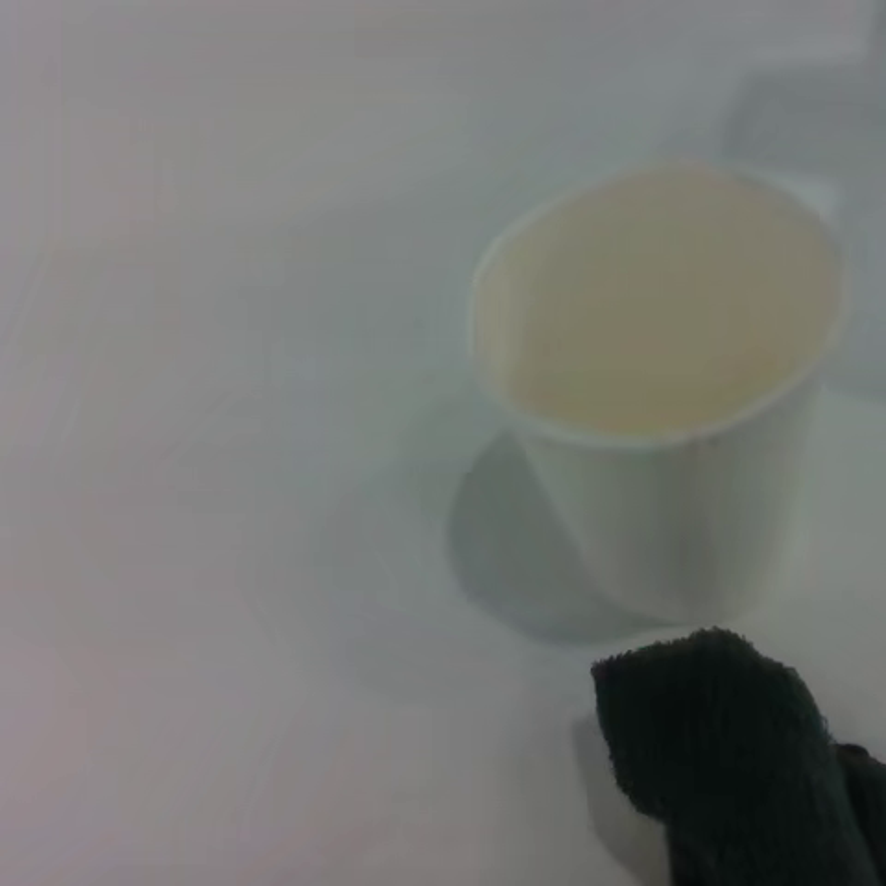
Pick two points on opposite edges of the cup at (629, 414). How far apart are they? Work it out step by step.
True size ~ 9.1 cm
Edge pixels: (590, 575), (691, 164)
Size in the image = sqrt((691 - 590)**2 + (575 - 164)**2) = 423 px
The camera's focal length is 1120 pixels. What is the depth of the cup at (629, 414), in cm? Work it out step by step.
Distance = focal length * true size / size in the image = 1120 * 9.1 / 423 = 24.1 cm
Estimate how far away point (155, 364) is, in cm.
33.4
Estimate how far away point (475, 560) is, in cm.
27.5
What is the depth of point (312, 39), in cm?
43.1
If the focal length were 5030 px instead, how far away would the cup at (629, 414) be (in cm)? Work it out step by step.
Distance = focal length * true size / size in the image = 5030 * 9.1 / 423 = 108.2 cm
